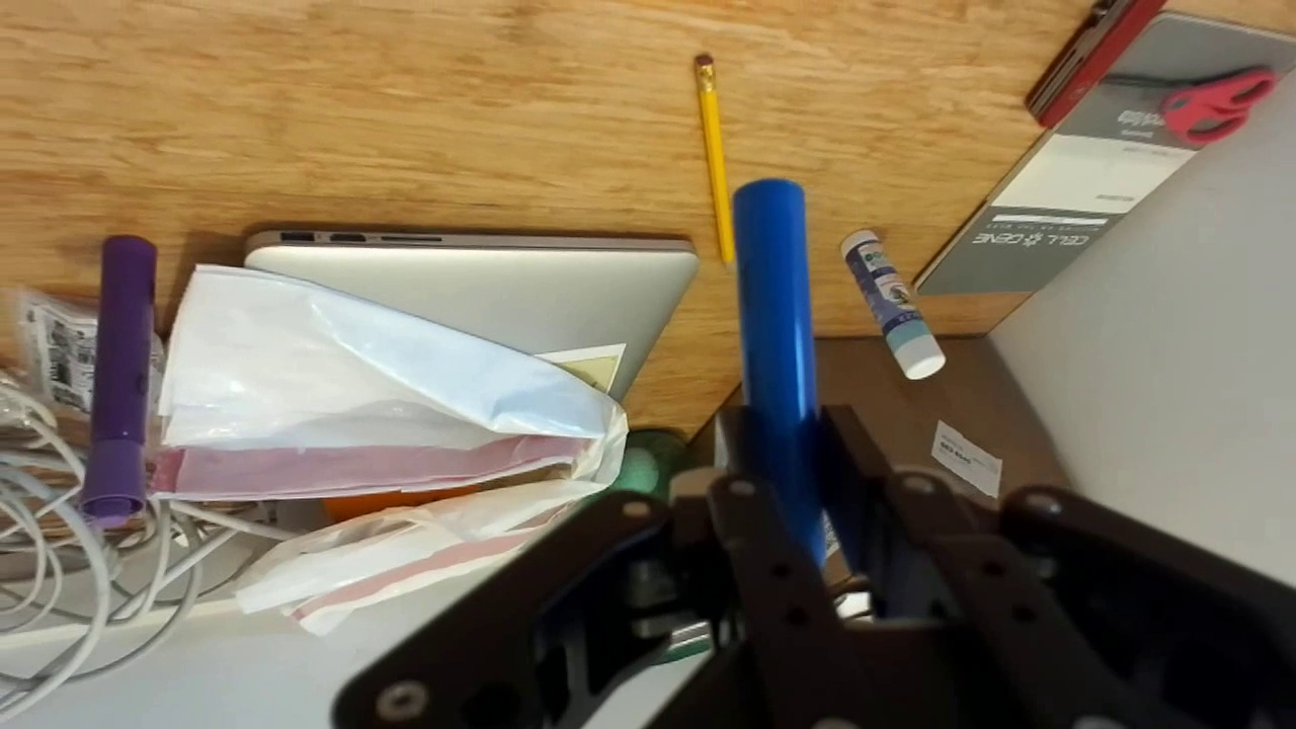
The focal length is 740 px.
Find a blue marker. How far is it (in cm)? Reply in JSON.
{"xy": [773, 293], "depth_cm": 16.1}
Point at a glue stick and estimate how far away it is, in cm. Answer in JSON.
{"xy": [891, 304], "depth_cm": 42.3}
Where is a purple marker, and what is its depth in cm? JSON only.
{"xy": [123, 345], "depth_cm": 27.5}
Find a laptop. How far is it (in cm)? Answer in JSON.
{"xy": [527, 279], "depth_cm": 36.8}
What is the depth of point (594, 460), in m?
0.474
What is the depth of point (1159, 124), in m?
0.423
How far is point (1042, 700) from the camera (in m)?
0.073
